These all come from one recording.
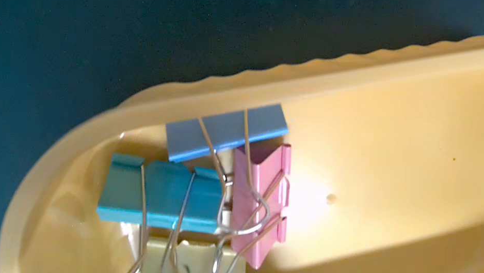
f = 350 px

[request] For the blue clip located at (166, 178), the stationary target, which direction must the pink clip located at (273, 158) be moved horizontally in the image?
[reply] left
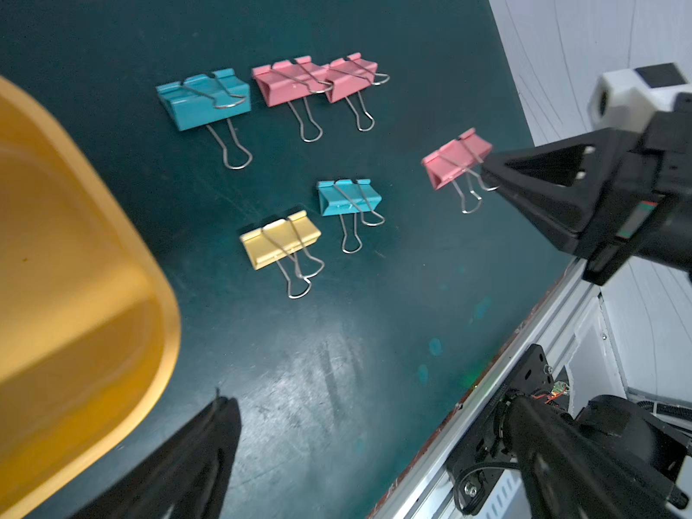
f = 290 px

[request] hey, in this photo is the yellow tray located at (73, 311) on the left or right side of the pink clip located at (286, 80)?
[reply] left
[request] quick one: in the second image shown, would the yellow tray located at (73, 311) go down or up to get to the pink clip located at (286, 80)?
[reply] up
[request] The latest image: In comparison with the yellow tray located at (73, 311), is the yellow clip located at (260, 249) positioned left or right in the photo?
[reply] right
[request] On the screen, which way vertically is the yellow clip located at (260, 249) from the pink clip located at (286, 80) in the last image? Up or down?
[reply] down
